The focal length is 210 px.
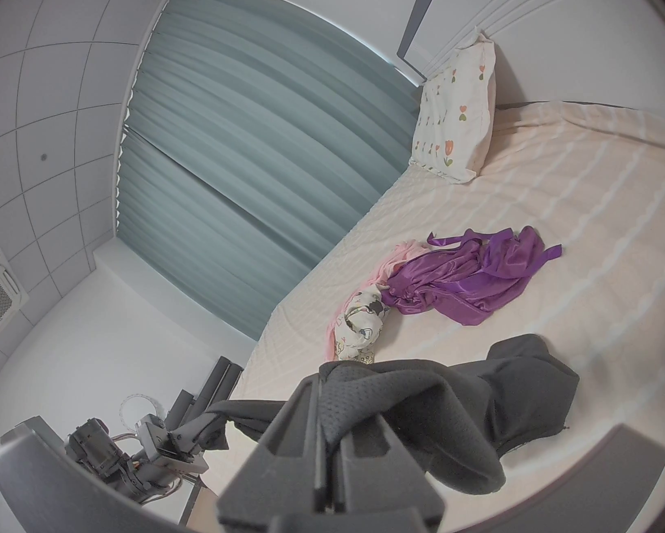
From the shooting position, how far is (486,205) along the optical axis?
16.08 inches

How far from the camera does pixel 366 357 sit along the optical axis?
446 mm

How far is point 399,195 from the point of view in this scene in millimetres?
964

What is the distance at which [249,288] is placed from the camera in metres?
2.32

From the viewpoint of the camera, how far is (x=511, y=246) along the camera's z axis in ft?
0.89

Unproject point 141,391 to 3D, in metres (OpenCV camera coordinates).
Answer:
(-2.310, 1.540, 1.742)

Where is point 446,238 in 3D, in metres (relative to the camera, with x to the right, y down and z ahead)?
(0.267, -0.064, 0.457)

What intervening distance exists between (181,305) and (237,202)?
1.83 metres

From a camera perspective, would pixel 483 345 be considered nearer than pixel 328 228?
Yes

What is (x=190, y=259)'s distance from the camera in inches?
87.44

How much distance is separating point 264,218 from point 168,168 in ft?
3.75

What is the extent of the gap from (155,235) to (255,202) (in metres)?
1.57

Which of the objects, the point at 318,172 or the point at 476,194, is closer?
the point at 476,194

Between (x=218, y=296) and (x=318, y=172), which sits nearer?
(x=318, y=172)

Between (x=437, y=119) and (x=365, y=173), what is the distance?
0.86 meters

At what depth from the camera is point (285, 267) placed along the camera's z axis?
2051 mm

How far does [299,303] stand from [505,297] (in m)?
1.13

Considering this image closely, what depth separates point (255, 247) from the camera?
198.0cm

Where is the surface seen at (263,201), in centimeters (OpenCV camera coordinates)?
(-58.2, -55.5, 169.3)

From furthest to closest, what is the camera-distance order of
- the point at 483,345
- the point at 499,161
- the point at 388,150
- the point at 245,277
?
1. the point at 245,277
2. the point at 388,150
3. the point at 499,161
4. the point at 483,345

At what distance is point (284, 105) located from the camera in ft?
4.09

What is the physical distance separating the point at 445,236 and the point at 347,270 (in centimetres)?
52.0

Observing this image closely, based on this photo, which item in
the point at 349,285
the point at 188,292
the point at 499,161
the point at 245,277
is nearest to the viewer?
the point at 499,161
